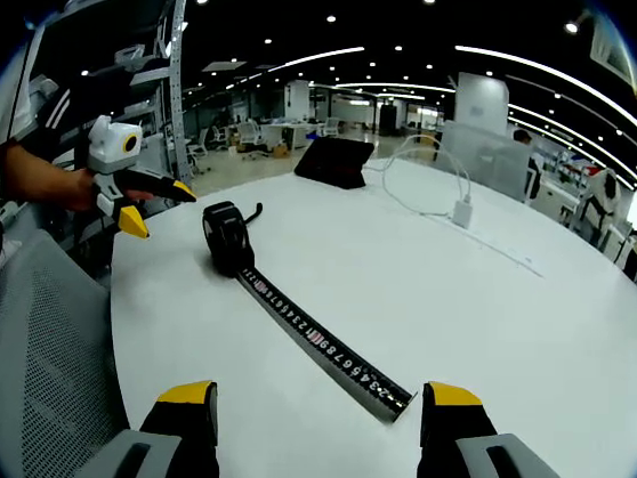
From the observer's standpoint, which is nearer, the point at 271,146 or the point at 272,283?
the point at 272,283

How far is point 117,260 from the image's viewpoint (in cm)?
33.4

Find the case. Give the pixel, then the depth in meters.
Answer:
(227, 235), 0.274 meters

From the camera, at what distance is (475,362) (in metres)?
0.177

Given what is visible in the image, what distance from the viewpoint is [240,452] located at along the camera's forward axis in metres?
0.115

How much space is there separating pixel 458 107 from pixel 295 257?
16.741 ft

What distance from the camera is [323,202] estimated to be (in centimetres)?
50.8

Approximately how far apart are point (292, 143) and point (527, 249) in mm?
4499

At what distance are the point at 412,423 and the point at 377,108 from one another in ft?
19.938

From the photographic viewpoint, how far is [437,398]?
72 millimetres

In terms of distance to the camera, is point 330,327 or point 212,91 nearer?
point 330,327

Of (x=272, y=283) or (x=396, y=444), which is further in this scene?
(x=272, y=283)

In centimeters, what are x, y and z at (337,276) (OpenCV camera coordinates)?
(2.3, 4.6, 29.4)

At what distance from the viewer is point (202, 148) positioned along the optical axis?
4.638 metres

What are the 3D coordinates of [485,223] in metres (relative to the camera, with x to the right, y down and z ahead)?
(0.380, -0.047, 0.457)

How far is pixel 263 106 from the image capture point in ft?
17.312

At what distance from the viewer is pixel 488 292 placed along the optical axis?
263mm

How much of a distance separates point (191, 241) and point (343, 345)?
31.7 cm

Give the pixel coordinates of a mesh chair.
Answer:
(32, 353)
